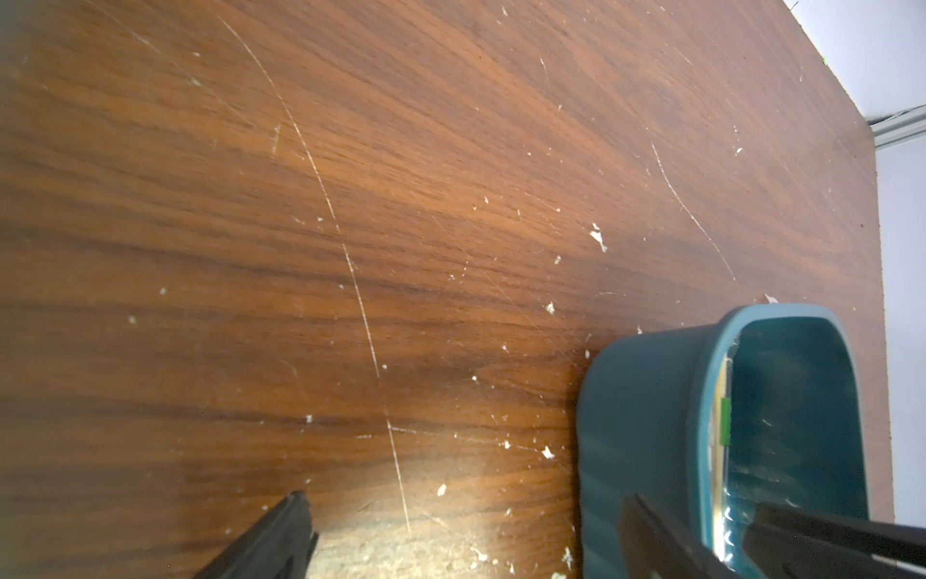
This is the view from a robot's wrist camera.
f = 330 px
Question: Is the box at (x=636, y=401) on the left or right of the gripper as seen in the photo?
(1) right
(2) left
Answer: 1

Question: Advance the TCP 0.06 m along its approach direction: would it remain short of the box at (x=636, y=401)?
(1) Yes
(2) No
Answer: 2

